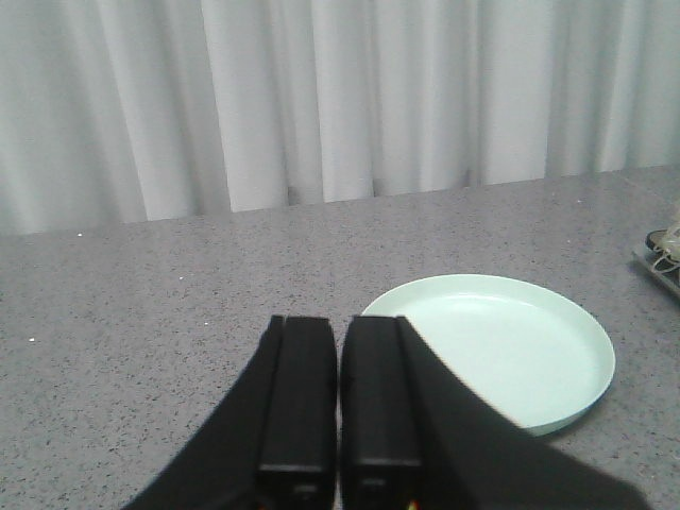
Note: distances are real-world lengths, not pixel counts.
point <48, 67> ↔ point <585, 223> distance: 0.679 m
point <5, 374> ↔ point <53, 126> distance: 0.371 m
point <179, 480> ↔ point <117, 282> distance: 0.549 m
